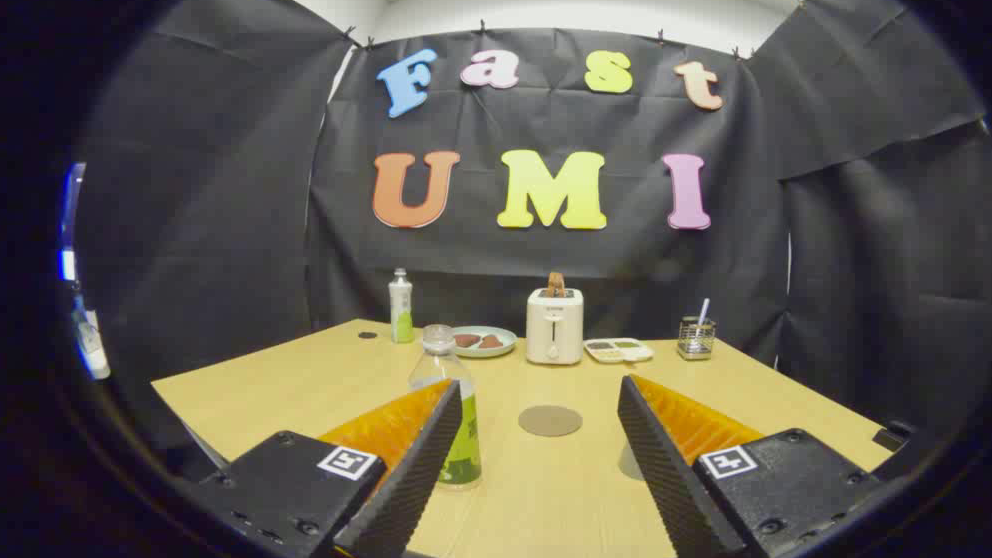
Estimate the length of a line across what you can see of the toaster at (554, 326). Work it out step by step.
True size ≈ 12.1 cm
Opposite edges: (526, 325), (582, 327)
Apparent size = √((582 - 526)² + (327 - 325)²) = 56 px
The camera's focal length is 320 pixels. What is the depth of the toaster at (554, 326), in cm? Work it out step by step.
Distance from the camera = focal length · true size / apparent size = 320 · 12.1 / 56 = 69.1 cm
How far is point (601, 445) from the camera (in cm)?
34.1
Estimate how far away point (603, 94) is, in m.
1.023
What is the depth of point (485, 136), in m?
1.003
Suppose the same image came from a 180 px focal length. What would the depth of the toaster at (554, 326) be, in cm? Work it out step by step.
Distance from the camera = focal length · true size / apparent size = 180 · 12.1 / 56 = 38.9 cm
